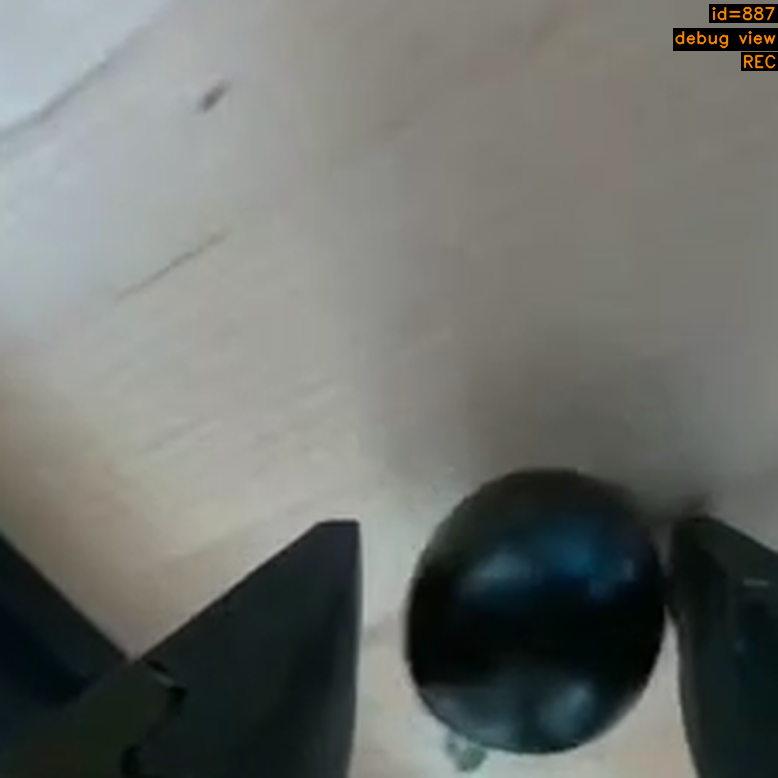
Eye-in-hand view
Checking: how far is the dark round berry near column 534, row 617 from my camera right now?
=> Around 0.089 metres.
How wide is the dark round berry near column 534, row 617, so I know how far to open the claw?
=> Around 0.022 metres.
